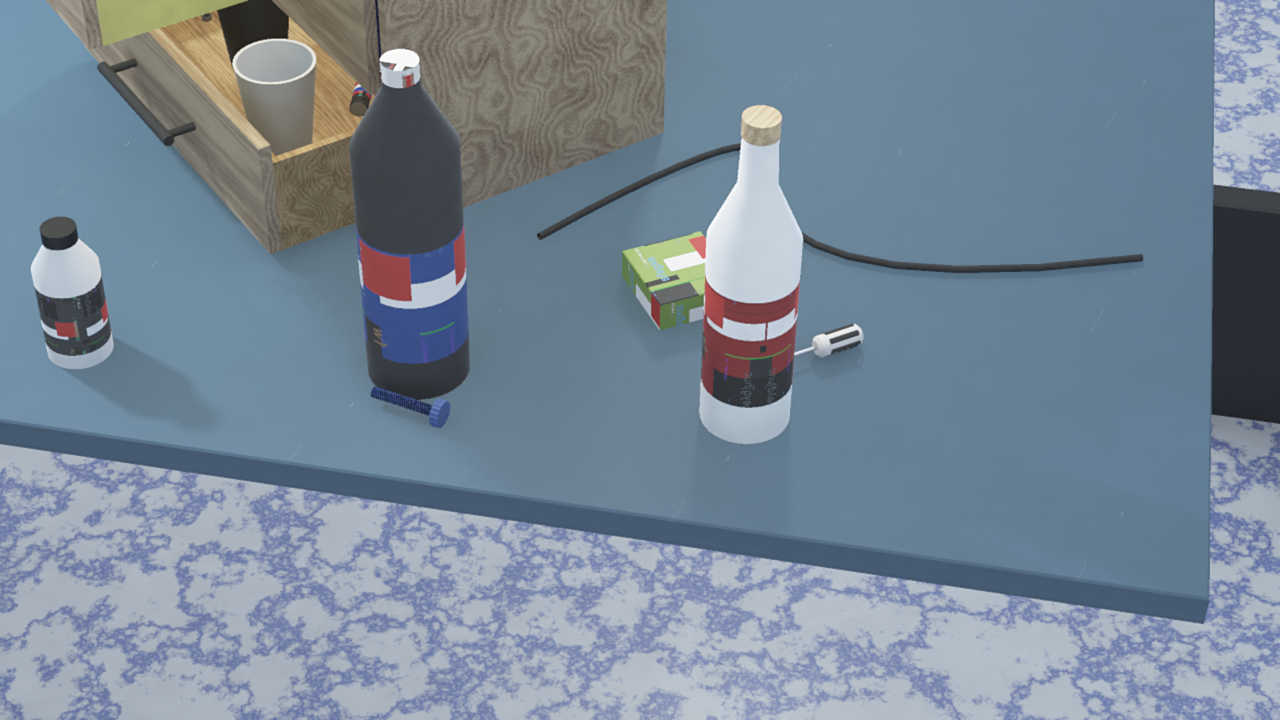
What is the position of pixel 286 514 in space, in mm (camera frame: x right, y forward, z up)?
(-473, 3055, -207)

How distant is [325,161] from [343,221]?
0.240 feet

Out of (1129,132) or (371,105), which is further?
(1129,132)

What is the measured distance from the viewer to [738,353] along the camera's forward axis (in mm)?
1833

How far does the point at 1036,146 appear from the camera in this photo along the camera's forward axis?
2230mm

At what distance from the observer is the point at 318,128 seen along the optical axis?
221.0cm

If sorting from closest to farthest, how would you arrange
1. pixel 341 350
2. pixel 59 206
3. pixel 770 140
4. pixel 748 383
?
pixel 770 140
pixel 748 383
pixel 341 350
pixel 59 206

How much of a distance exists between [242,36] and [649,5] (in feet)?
1.353

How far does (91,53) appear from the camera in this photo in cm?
230.5

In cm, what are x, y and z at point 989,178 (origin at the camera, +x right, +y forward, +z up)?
(33.5, 218.8, 17.4)

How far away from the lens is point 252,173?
202.1 centimetres

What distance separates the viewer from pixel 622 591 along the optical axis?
9.695 ft

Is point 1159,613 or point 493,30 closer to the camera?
point 1159,613

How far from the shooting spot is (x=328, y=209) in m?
2.072

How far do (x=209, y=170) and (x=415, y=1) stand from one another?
287 millimetres

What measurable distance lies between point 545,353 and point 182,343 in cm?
31.6

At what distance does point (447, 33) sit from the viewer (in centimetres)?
201.1

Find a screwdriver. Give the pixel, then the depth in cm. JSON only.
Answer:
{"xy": [835, 341], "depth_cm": 197.0}
